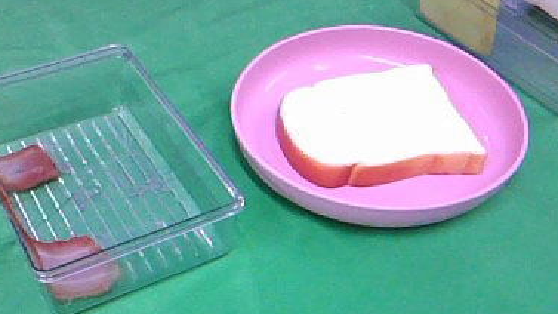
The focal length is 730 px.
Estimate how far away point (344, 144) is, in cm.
51.0
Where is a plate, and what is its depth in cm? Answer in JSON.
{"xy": [316, 55], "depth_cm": 59.1}
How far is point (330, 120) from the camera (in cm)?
52.7
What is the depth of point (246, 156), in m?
0.509
